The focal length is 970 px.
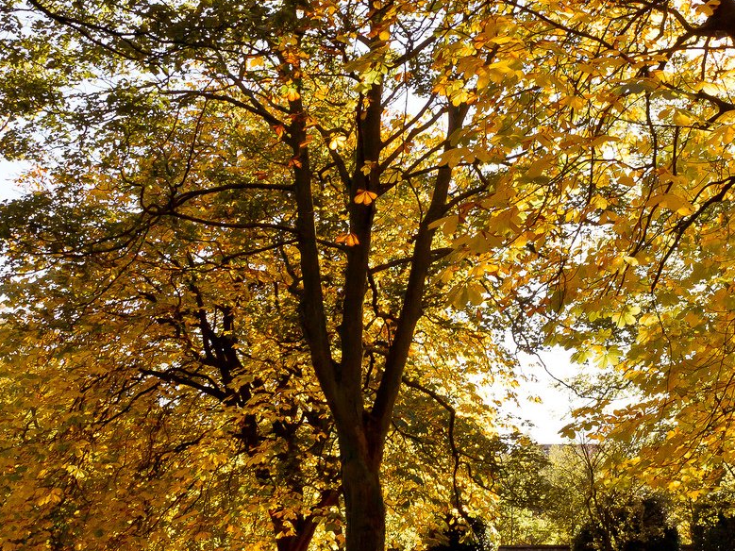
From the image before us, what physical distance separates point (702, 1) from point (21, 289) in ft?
41.4

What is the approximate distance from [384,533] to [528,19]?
933 cm

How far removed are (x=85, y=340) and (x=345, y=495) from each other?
5.62 metres

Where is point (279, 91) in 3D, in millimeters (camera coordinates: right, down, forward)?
(-812, -1826, 10242)

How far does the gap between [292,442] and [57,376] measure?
3884 mm

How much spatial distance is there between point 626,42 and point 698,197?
1285 mm

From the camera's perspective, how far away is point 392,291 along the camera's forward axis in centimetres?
1646

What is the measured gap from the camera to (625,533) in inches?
857

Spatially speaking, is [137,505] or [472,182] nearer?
[472,182]

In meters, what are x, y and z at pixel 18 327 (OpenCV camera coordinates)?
(-5.53, 0.92, 16.92)

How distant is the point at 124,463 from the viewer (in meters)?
17.0

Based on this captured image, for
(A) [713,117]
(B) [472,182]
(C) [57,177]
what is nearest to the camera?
(A) [713,117]

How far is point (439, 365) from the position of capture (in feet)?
55.9

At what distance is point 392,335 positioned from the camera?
1570 cm

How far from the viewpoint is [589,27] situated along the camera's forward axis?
24.4 ft

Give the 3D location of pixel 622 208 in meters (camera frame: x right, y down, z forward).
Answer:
(1.91, -0.49, 7.06)

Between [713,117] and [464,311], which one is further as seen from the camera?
[464,311]

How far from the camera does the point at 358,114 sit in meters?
13.6

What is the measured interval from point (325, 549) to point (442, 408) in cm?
332

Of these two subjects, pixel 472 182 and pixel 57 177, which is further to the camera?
pixel 57 177

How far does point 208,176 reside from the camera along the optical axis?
48.1ft

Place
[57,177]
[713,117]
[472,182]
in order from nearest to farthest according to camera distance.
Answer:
[713,117], [472,182], [57,177]

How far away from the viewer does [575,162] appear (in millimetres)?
6300
